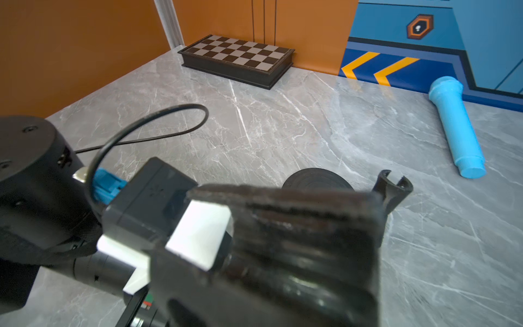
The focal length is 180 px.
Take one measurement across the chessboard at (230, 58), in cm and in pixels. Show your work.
Real size ≈ 32.3 cm
Edges: (183, 48), (286, 70)
Apparent size = sqrt((286 - 183)^2 + (70 - 48)^2) = 105 px
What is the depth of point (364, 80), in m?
0.510
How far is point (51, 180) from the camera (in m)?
0.104
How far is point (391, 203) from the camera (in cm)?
23.0
